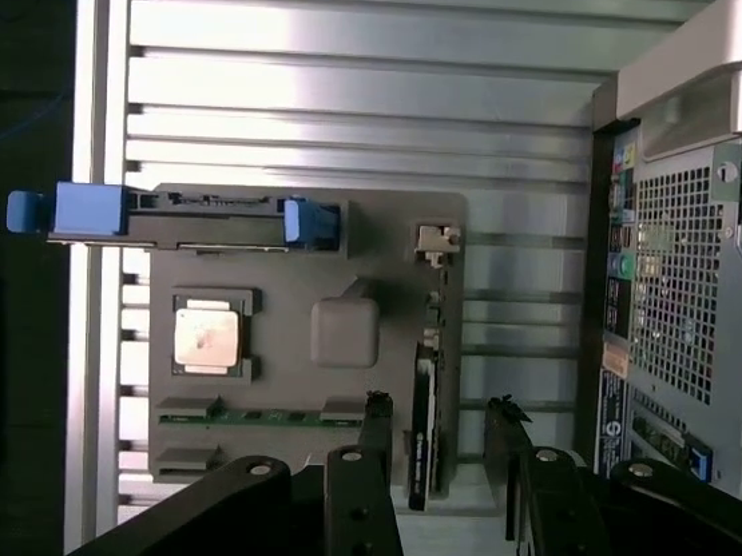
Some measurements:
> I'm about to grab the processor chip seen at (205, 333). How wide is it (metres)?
0.043 metres
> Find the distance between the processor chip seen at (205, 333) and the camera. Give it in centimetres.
34.8 centimetres
